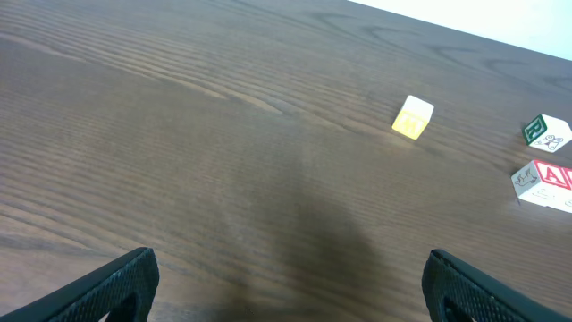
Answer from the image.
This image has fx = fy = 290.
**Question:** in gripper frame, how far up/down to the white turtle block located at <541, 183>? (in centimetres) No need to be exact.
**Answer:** 7 down

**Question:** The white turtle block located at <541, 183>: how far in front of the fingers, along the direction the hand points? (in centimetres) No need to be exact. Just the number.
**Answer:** 17

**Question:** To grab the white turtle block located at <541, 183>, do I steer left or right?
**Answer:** right

